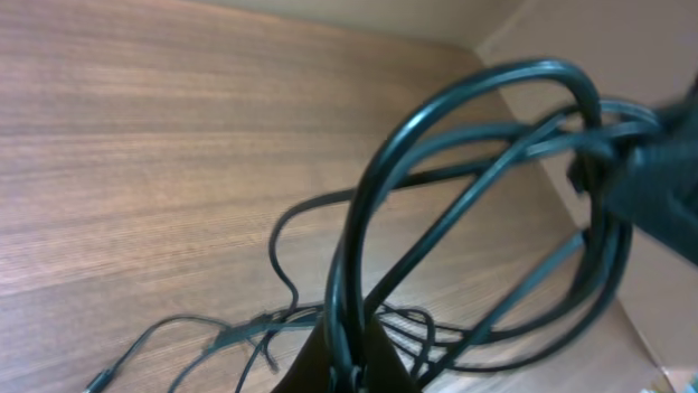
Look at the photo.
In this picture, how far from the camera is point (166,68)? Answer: 0.459 metres
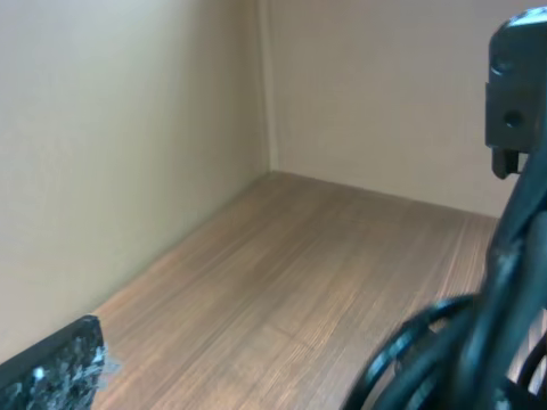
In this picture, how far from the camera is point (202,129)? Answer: 0.799 metres
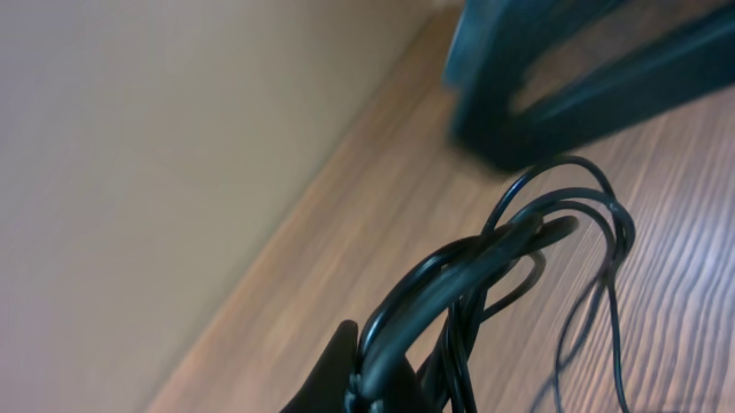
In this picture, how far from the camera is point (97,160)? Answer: 0.487 metres
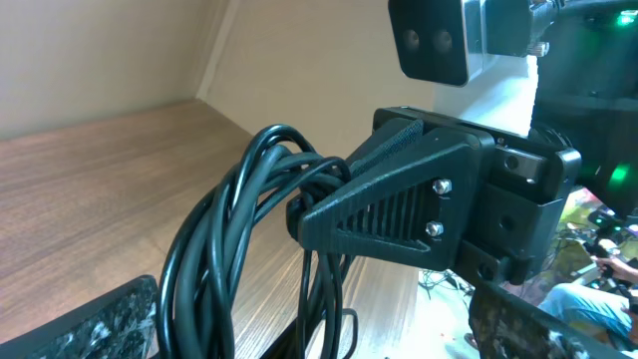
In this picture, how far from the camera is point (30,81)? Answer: 0.531 metres
